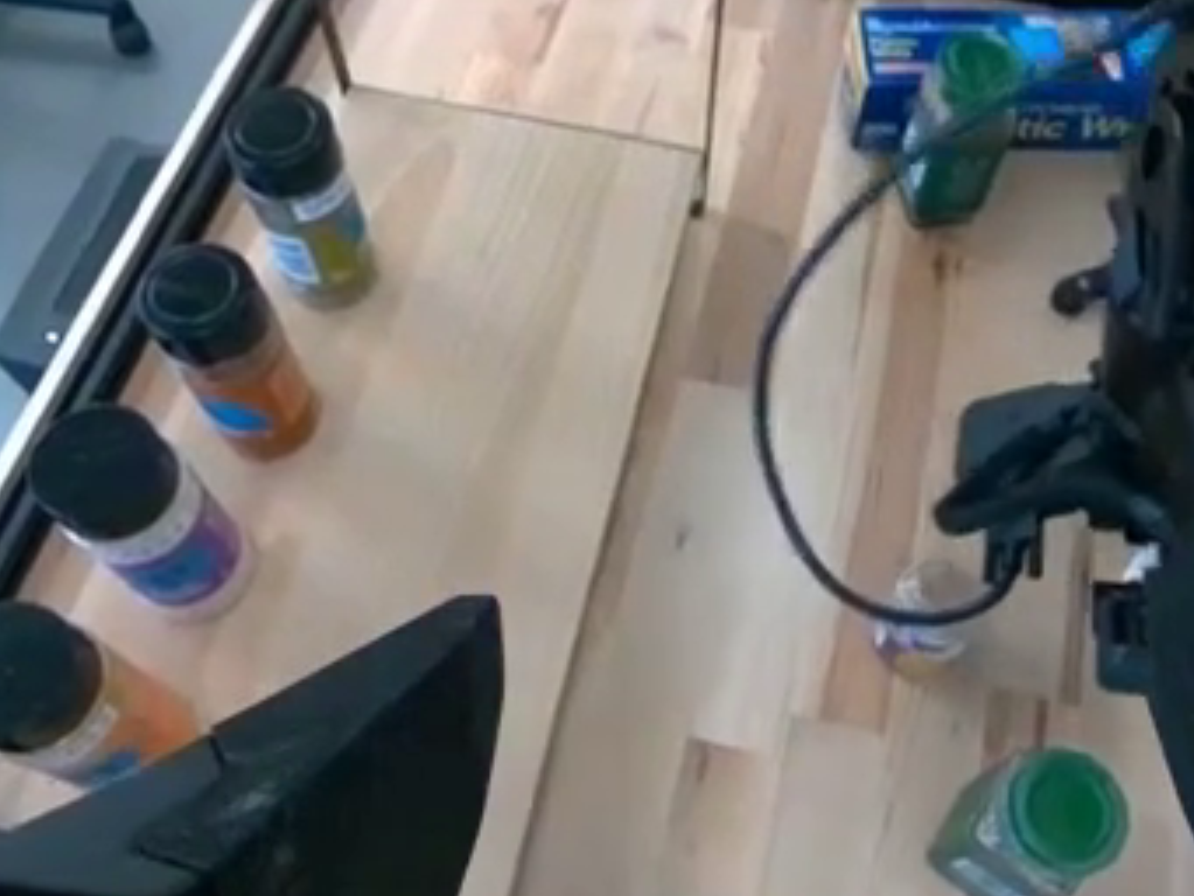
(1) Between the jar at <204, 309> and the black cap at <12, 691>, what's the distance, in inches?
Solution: roughly 6 inches
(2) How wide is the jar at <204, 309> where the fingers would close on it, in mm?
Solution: The jar at <204, 309>: about 42 millimetres.
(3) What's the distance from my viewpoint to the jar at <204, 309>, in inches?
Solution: I'd estimate 17 inches.
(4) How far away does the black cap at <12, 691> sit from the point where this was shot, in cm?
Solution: It's about 35 centimetres away.
